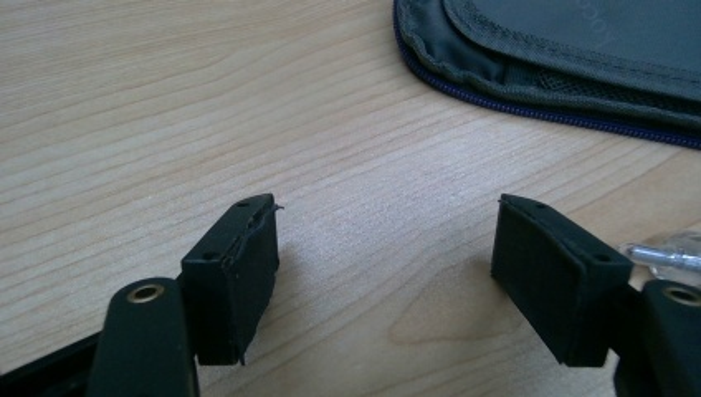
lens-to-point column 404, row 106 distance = 13.8 cm
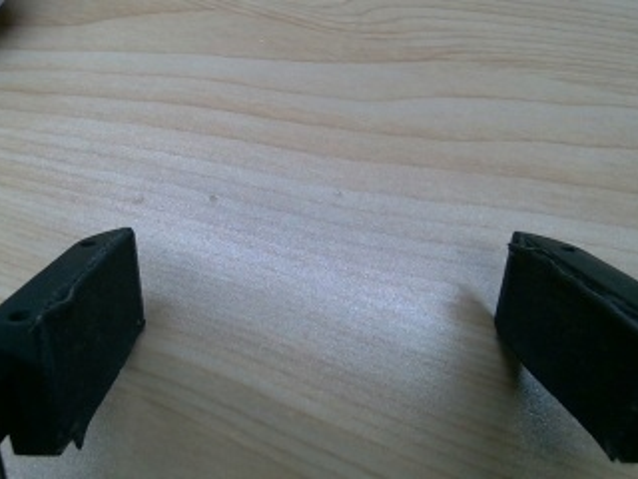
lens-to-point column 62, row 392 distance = 6.0 cm
